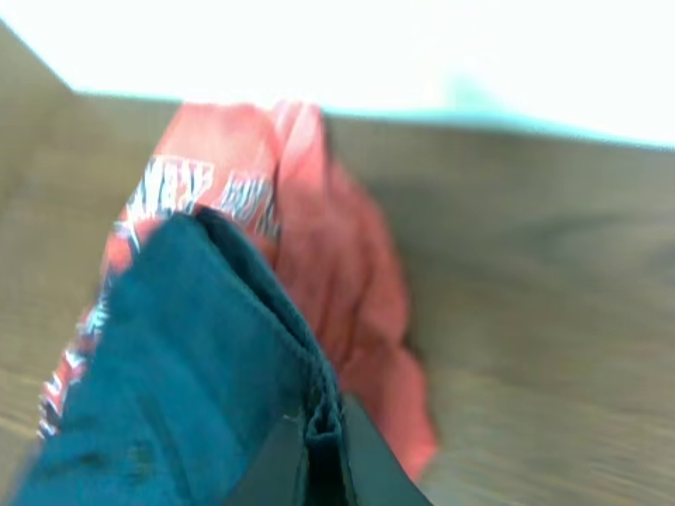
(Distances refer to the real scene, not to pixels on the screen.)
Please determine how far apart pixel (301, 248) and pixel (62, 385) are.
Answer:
9.2 inches.
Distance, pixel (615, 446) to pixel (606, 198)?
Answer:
7.2 inches.
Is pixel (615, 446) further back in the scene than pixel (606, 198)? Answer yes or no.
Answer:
No.
